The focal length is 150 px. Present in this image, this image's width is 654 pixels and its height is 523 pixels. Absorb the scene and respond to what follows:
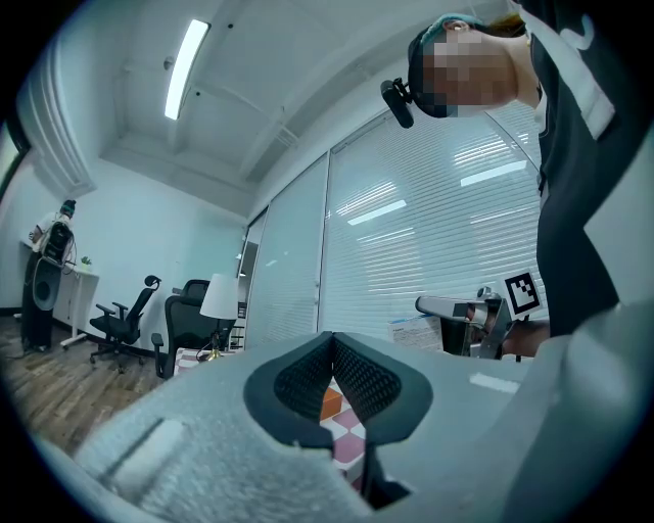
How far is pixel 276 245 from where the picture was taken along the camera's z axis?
1.383 m

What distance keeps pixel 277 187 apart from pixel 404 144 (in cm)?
163.7

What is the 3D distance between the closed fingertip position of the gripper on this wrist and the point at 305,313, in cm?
81.1

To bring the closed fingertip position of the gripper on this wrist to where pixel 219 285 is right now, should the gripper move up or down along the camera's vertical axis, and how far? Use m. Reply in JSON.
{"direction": "down", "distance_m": 0.046}

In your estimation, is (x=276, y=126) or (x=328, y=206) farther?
(x=276, y=126)

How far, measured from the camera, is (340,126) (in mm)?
1266

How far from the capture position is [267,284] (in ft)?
4.252

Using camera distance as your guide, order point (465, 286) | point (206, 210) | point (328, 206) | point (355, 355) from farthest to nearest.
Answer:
point (206, 210)
point (328, 206)
point (465, 286)
point (355, 355)

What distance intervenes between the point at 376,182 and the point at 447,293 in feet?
2.213

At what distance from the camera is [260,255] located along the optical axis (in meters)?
1.597

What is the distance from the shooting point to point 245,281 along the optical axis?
2301 mm

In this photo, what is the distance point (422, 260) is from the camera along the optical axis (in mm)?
547

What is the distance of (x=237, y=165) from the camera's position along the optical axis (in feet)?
8.286

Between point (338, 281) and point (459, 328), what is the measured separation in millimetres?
630

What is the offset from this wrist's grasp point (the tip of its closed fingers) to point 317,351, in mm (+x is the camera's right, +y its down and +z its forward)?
(-14, 0, -29)

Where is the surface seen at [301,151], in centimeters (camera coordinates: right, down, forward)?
(-32.8, -140.0, 173.5)

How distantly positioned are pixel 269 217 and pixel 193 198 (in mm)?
1543

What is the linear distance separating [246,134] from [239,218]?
1.435 meters

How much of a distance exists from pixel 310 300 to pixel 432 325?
0.736 meters

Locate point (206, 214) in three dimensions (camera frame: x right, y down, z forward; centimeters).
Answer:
(-194.6, -74.7, 206.9)

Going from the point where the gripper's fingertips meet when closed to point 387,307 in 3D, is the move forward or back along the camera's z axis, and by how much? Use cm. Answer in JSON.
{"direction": "forward", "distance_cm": 47.9}

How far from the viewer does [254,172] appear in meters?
2.696

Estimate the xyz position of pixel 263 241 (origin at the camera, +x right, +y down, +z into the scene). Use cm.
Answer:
(-72.4, -20.9, 165.5)

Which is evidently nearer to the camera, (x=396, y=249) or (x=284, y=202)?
(x=396, y=249)

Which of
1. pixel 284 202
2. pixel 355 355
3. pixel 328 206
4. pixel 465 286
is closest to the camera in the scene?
pixel 355 355

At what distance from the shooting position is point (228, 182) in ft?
7.970

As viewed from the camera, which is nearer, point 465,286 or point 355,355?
point 355,355
